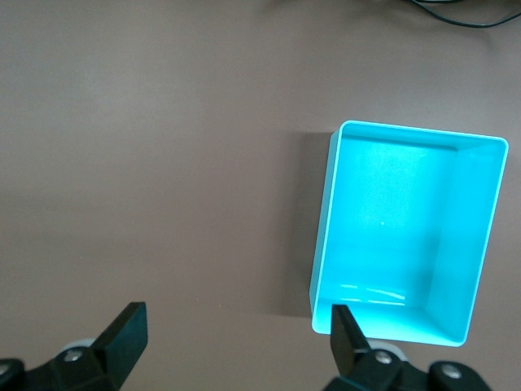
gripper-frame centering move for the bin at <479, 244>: 32 cm right; 4 cm down
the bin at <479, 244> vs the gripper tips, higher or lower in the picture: higher
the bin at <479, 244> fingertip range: 43 cm
